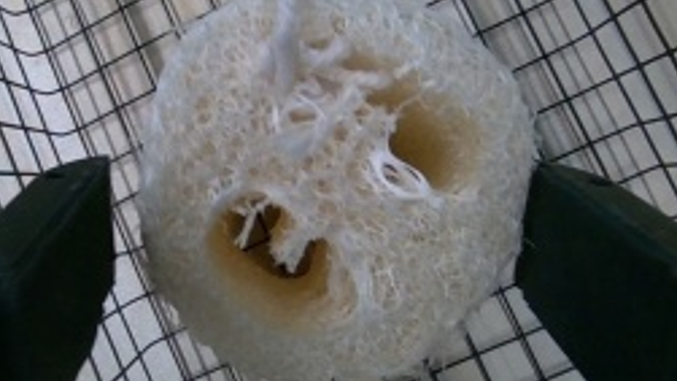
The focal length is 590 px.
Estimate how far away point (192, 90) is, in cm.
7.2
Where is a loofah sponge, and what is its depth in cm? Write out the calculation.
Position in the image: (335, 158)
Endpoints: (144, 149), (519, 226)
Apparent size = √((519 − 144)² + (226 − 149)²) = 383 px
Physical size ≈ 5.2 cm
Distance from the camera = focal length × physical size / apparent size = 590 × 5.2 / 383 = 8.0 cm
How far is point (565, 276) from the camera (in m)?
0.078
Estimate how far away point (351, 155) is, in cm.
7.8
